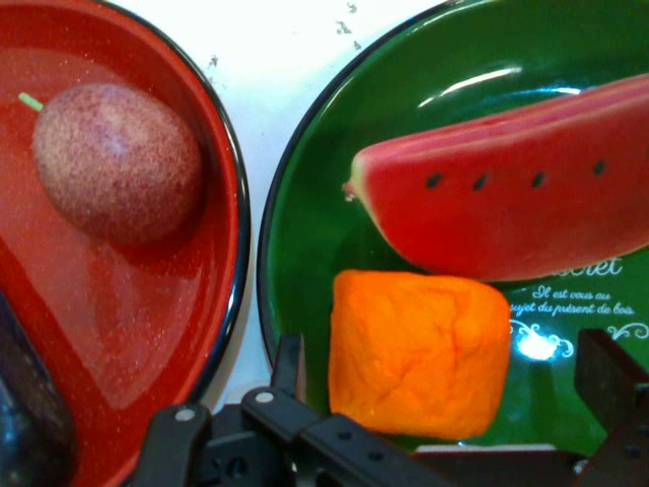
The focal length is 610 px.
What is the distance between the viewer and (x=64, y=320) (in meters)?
0.264

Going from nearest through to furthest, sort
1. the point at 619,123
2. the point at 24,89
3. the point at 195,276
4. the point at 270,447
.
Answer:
the point at 270,447
the point at 619,123
the point at 195,276
the point at 24,89

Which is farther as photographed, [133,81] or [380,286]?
[133,81]

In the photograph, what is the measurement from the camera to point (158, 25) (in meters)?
0.306

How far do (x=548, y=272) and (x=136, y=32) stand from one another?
0.194m

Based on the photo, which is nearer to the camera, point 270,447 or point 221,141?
point 270,447

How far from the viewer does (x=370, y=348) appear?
0.613ft

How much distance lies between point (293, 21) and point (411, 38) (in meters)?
0.071

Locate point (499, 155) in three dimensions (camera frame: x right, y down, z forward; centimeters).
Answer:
(5.1, -2.6, 18.2)

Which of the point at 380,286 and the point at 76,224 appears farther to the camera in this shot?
the point at 76,224

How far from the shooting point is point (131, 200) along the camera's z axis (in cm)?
22.8

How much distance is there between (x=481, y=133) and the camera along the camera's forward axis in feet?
0.589

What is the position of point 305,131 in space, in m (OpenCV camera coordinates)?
(-0.008, -0.044, 0.243)

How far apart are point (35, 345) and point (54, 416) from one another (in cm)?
4.1

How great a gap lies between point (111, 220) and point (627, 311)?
7.75 inches

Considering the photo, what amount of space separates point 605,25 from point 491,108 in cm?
5.4

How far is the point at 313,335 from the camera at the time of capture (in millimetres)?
229

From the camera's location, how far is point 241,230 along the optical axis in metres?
0.229

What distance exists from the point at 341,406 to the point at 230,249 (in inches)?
2.80

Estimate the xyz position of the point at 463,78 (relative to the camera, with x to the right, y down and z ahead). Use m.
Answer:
(0.060, -0.071, 0.265)

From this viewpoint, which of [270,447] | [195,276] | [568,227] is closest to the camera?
[270,447]

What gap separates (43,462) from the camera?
0.729 feet

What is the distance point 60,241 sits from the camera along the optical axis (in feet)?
0.904
